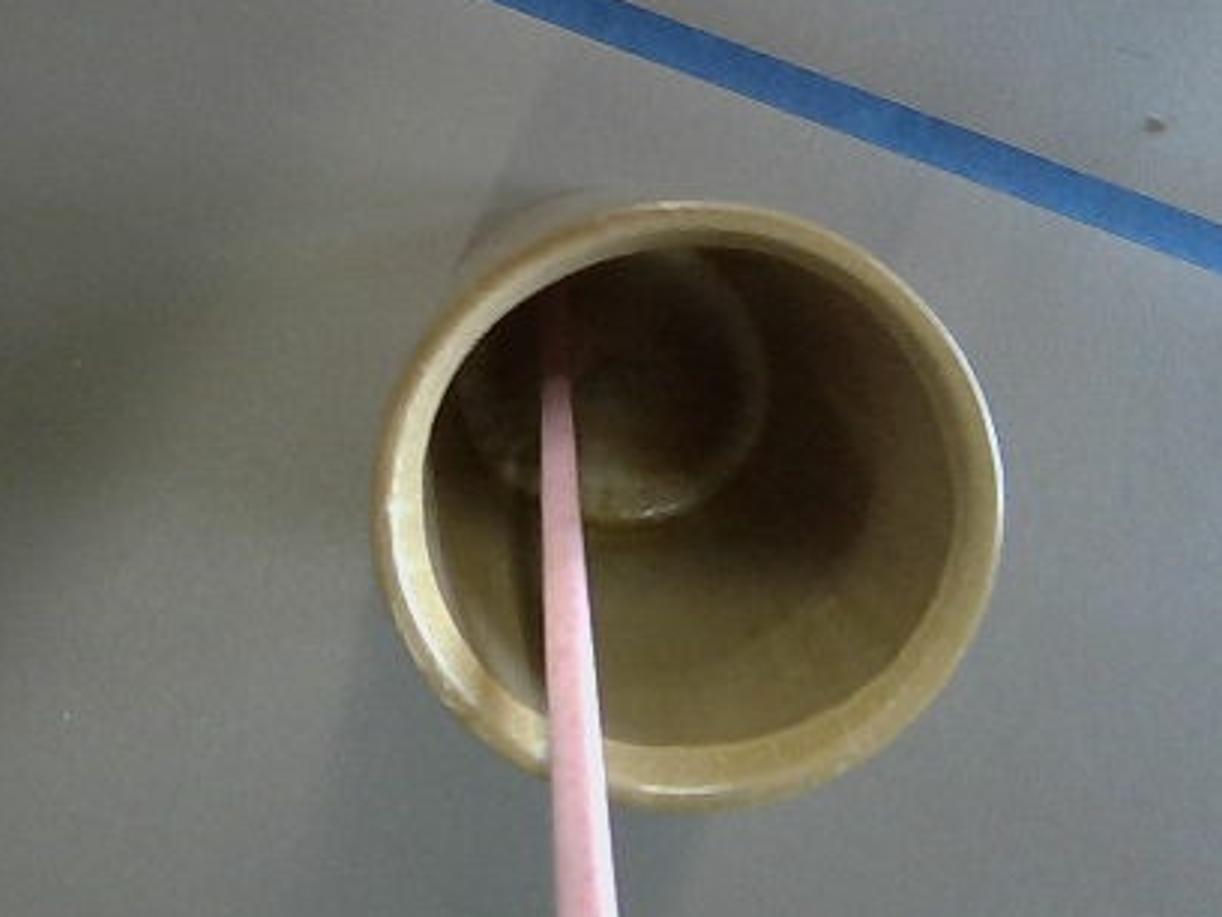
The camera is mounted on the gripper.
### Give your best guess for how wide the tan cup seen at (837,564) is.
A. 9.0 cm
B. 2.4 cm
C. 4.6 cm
A

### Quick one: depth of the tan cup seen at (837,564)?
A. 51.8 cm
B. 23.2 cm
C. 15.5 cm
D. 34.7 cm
B

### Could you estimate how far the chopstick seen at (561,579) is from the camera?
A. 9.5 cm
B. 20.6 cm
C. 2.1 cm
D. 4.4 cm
B

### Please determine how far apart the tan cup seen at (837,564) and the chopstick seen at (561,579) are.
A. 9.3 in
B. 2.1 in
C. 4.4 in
B

